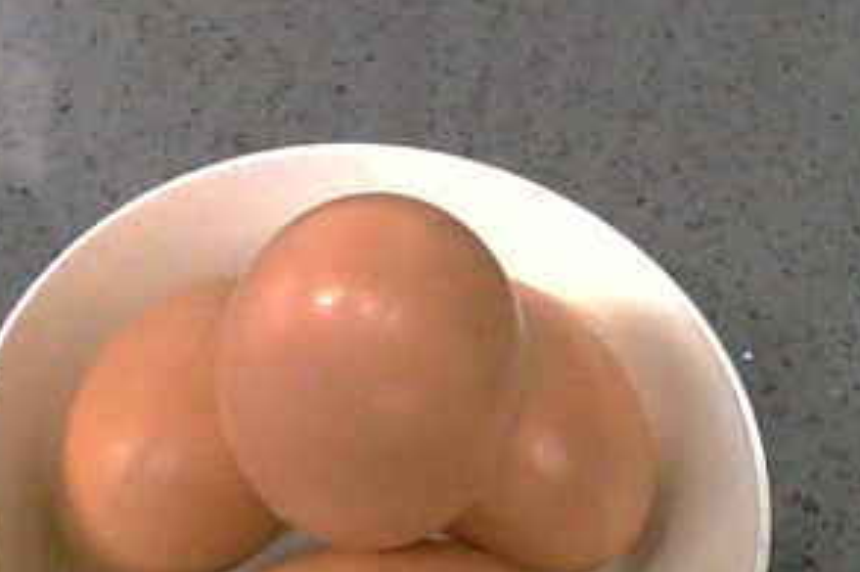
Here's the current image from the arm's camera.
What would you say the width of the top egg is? The real width of the top egg is roughly 3.9 cm.
